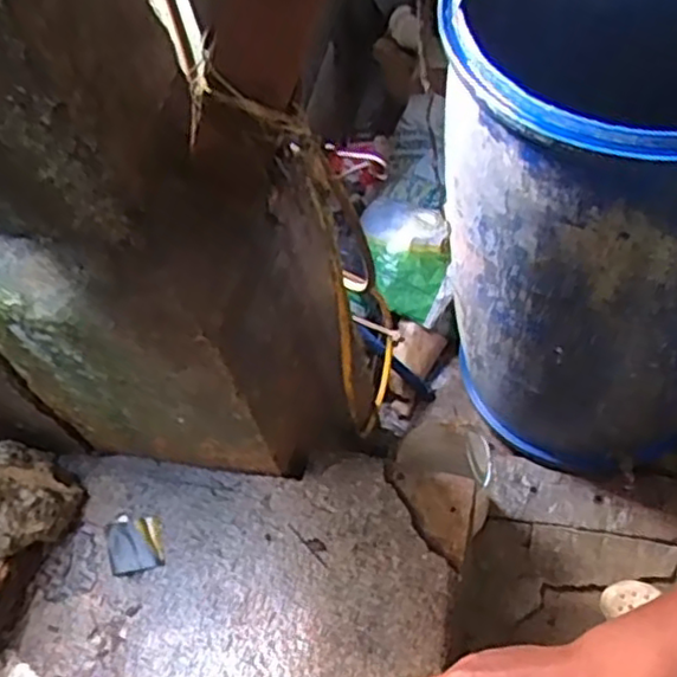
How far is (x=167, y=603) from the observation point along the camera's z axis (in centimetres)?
100.4

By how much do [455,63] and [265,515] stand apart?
2.078 ft

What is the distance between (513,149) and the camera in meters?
0.947

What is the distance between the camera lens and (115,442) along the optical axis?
1095mm

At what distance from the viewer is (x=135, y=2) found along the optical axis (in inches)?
31.24

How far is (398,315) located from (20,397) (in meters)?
0.850

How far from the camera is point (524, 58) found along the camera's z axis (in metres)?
1.277

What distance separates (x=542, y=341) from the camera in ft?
3.804

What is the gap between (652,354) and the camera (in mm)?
1111

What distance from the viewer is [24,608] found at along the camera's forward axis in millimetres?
1032

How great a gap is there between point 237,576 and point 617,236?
660 millimetres

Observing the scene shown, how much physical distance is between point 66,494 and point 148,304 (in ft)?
1.276

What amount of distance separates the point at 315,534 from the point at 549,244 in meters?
0.498

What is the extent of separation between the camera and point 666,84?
135.7 centimetres

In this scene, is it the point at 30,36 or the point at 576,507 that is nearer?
the point at 30,36

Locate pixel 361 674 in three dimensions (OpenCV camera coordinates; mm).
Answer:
(28, 422, 911)

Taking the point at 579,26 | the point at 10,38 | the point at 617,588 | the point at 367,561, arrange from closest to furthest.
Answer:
the point at 10,38, the point at 367,561, the point at 579,26, the point at 617,588

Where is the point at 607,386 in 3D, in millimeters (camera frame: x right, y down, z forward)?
(442, 79, 1194)

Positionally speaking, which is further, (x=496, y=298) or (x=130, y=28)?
(x=496, y=298)

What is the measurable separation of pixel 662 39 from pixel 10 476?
3.717ft

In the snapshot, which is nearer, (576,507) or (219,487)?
(219,487)

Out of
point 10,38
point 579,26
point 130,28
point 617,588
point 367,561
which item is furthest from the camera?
point 617,588

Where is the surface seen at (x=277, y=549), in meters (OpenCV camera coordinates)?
(-0.081, 0.287, 1.014)
